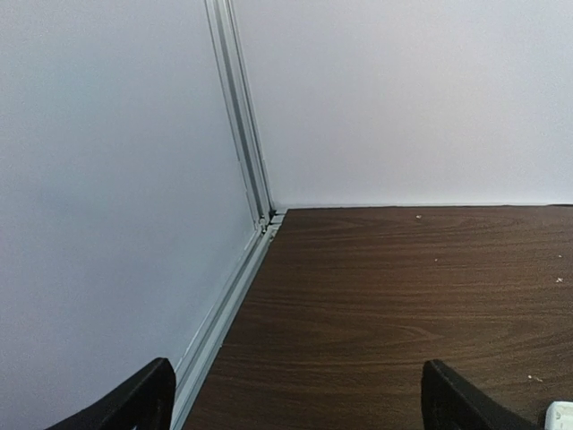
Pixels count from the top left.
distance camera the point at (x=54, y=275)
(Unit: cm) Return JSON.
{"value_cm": 16.2}
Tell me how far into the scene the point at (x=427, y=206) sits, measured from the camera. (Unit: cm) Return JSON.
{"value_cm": 42.6}
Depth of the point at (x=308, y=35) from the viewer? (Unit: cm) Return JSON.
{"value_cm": 36.9}
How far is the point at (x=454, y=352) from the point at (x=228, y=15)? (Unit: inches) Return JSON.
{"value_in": 19.8}
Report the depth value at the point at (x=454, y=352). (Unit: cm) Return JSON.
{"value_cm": 21.5}
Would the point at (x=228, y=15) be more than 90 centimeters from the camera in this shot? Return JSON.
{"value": false}
